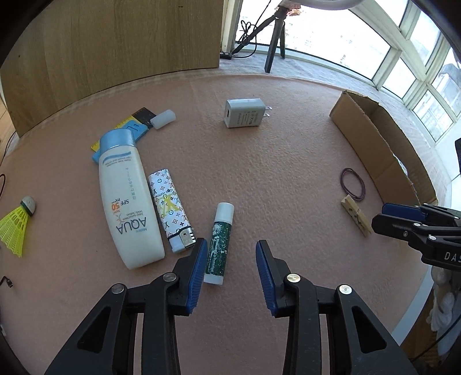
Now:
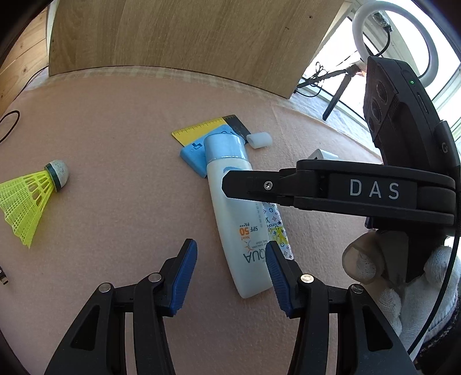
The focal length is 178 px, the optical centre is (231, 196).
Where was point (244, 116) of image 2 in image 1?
[156, 103]
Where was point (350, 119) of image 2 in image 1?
[313, 65]
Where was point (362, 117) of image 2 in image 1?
[329, 60]
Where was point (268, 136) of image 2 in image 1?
[169, 112]
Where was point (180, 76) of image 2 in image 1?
[107, 94]
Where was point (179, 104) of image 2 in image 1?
[100, 120]
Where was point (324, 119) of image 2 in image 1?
[267, 71]
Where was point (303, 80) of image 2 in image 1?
[237, 44]
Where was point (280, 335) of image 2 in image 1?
[190, 314]
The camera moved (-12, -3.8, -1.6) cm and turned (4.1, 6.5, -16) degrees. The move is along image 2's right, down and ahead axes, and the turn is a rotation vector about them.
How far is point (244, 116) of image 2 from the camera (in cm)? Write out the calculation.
Match in image 1: (156, 103)
Lens distortion: too large to triangulate
Depth by eye ~ 24.5 cm
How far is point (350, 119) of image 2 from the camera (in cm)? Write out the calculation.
Match in image 1: (313, 65)
Lens distortion: too large to triangulate
Depth by eye ~ 54.3 cm
